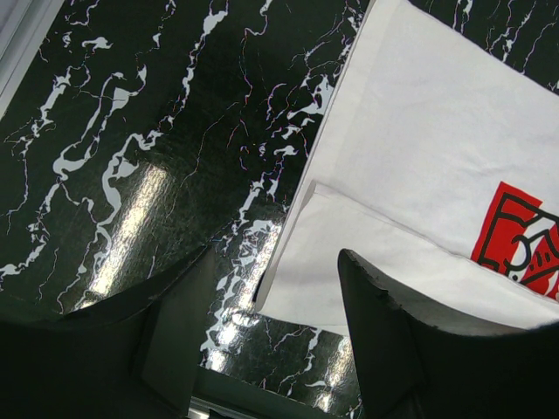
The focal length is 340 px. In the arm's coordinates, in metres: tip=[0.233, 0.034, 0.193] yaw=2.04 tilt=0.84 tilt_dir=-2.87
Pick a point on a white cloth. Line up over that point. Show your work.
White cloth: pixel (431, 124)
Where the gripper would land: (236, 223)
Error right in the picture ≈ 0.208 m
Error up in the picture ≈ 0.107 m
Picture right, in the arm's axes = (cos(yaw), sin(yaw)) = (cos(2.04), sin(2.04)) = (-0.452, 0.892)
Picture up, in the arm's axes = (-sin(yaw), cos(yaw)) = (-0.892, -0.452)
Move = error right × picture right + error up × picture up = 0.208 × (-0.452, 0.892) + 0.107 × (-0.892, -0.452) = (-0.189, 0.137) m
New position = tip + move = (0.233, 0.034) + (-0.189, 0.137) = (0.044, 0.171) m
Distance to move = √((-0.189)² + 0.137²) = 0.233 m
Lined up to begin with (within 0.02 m)? 0.233 ≥ 0.02, so no
